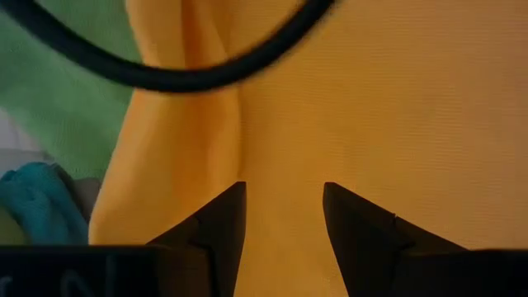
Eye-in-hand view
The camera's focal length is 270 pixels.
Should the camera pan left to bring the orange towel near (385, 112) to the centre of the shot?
no
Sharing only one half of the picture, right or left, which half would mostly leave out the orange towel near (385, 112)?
left
